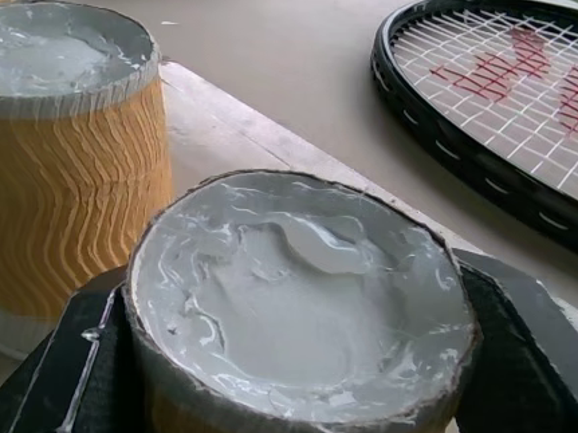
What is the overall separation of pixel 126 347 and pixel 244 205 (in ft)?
0.103

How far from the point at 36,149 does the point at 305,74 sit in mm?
203

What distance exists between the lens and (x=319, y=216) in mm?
94

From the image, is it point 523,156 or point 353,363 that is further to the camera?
point 523,156

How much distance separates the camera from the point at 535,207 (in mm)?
221

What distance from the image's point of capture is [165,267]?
8.2cm

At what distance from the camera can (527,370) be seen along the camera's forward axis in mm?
70

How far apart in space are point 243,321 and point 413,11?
0.330m

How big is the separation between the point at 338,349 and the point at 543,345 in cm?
2.6

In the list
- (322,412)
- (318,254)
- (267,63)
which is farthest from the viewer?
(267,63)

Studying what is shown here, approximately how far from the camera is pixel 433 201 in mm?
235

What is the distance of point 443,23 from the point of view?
364 millimetres

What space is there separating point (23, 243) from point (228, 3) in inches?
11.01

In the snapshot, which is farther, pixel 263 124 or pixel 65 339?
pixel 263 124

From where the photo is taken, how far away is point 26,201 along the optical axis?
126 mm

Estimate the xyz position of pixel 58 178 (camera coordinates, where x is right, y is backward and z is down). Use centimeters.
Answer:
(-5.7, -12.5, -0.9)

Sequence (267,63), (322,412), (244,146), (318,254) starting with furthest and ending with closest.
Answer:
(267,63) → (244,146) → (318,254) → (322,412)

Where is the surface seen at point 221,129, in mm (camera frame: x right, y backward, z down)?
(-32, -251, -42)

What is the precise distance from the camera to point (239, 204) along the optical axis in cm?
9.4

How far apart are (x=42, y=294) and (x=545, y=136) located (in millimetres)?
246

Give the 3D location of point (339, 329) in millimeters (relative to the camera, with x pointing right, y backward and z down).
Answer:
(7, -79, 17)

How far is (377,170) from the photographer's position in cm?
24.5

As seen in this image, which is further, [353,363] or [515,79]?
[515,79]
